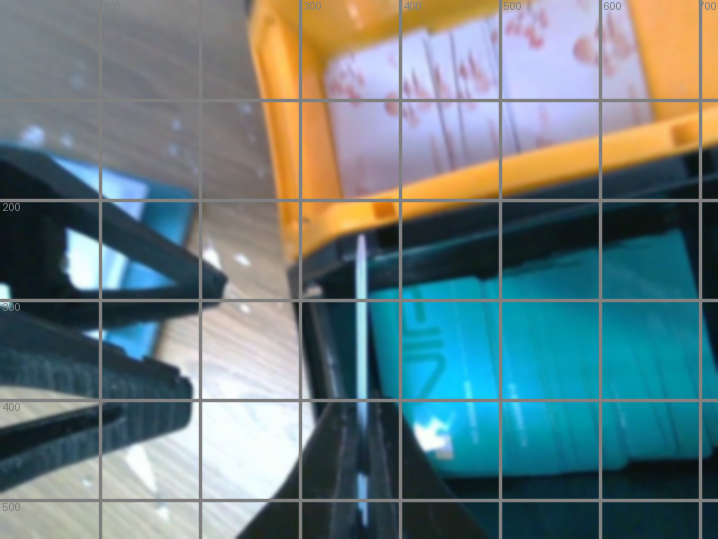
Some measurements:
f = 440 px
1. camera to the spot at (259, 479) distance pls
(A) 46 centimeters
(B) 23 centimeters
B
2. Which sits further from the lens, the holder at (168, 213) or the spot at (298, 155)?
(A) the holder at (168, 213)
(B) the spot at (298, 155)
A
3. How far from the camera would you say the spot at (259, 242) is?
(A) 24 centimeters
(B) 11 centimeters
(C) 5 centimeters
A
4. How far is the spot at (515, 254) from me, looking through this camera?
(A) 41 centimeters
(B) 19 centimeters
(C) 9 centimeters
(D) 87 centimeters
B
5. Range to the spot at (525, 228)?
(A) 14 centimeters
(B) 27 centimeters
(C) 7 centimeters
A
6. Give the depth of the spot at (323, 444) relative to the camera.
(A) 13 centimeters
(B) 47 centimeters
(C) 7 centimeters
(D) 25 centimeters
C
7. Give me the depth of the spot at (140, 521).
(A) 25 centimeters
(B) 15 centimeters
A
